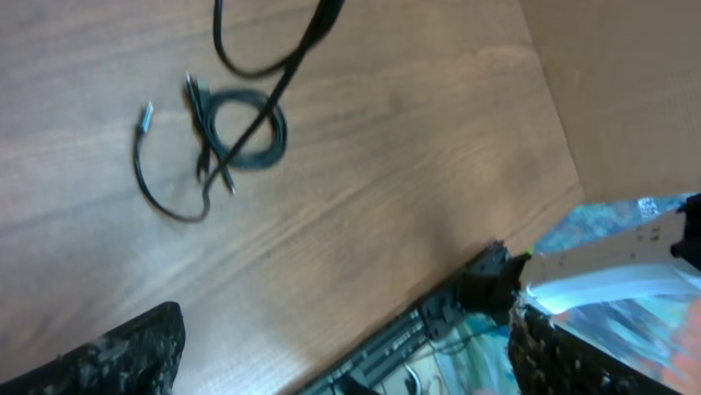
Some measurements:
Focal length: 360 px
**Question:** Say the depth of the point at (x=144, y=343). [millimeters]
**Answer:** 77 millimeters

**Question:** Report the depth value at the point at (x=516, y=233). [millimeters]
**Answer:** 736 millimeters

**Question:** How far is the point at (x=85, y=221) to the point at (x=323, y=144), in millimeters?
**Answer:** 295 millimeters

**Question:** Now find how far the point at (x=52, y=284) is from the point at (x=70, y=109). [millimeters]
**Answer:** 173 millimeters

